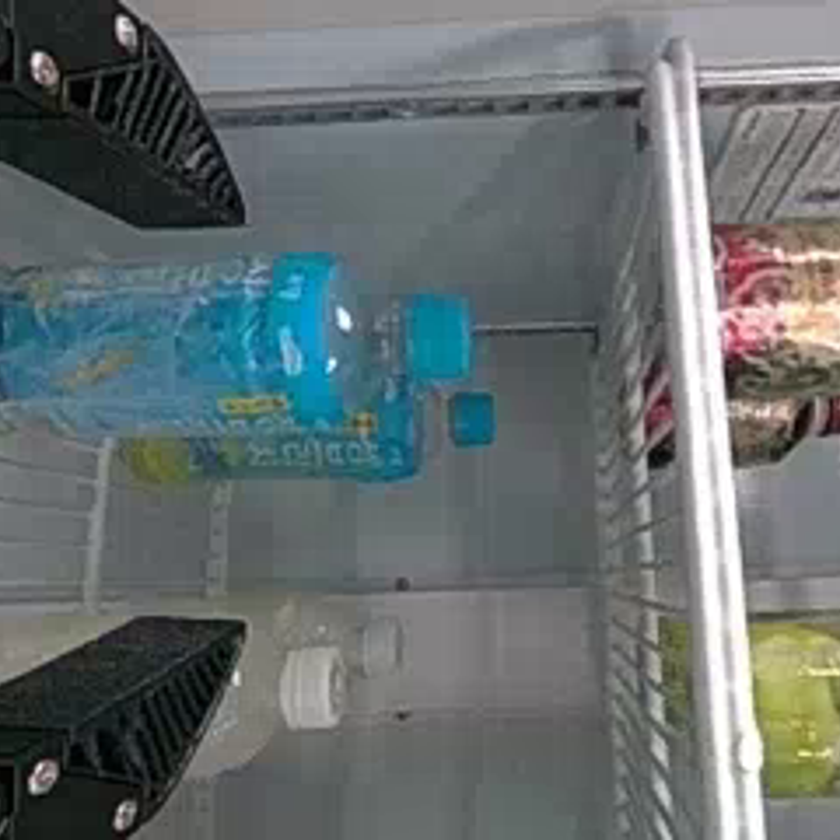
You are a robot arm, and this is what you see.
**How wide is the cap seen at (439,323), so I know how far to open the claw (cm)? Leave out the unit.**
2.2

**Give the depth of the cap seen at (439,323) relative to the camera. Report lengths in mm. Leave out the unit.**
268

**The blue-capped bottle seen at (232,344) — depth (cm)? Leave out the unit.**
25.3

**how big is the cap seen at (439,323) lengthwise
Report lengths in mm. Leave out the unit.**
31

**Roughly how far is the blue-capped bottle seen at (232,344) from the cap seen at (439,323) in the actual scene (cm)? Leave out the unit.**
7.0

